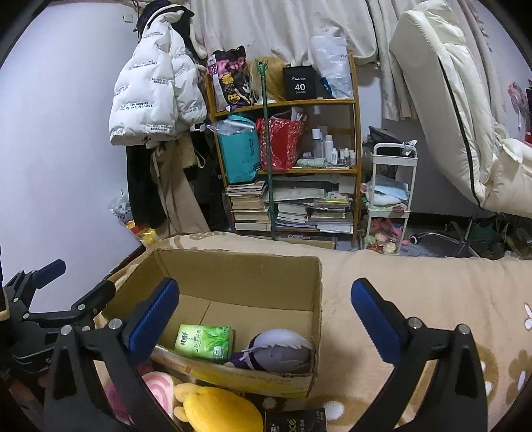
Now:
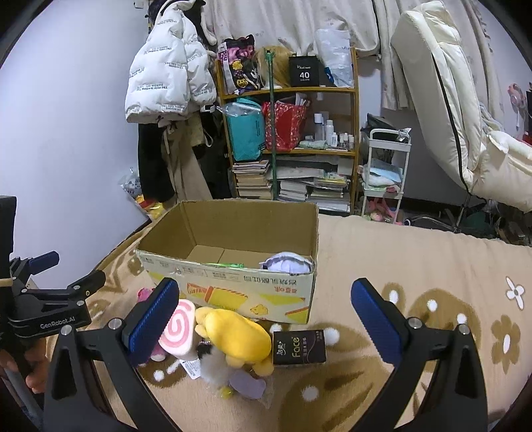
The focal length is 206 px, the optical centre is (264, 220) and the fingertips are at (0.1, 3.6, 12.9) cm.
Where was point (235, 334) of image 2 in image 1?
[219, 421]
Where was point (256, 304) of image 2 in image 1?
[245, 385]
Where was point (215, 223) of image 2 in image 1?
[197, 274]
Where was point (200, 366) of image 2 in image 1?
out of view
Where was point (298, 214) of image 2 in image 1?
[297, 268]
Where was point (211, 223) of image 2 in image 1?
[193, 274]
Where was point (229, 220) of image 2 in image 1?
[213, 273]
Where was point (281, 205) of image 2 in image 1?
[275, 258]
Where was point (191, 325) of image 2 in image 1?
[170, 402]
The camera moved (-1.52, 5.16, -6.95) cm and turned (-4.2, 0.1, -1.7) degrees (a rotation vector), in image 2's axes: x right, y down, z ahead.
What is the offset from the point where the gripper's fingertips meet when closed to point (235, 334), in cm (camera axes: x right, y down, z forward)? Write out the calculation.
In image 1: (219, 421)
Lens distortion: too large to triangulate
Depth ≈ 19.3 cm
Right of the camera ≈ -3.1 cm
Down from the camera ≈ 12.1 cm
Offset = (right, down, depth) − fingertips = (-3.1, 12.1, 19.3) − (0.1, 3.6, 12.9) = (-3.2, 8.5, 6.4) cm
If I closed now, would that point be between the fingertips? no
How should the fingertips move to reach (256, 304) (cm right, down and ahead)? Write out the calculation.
In image 1: (245, 385)
Lens distortion: too large to triangulate
Depth ≈ 24.0 cm
Right of the camera ≈ -1.0 cm
Down from the camera ≈ 10.4 cm
Offset = (right, down, depth) − fingertips = (-1.0, 10.4, 24.0) − (0.1, 3.6, 12.9) = (-1.1, 6.8, 11.1) cm
If I closed now, would that point be between the fingertips? no
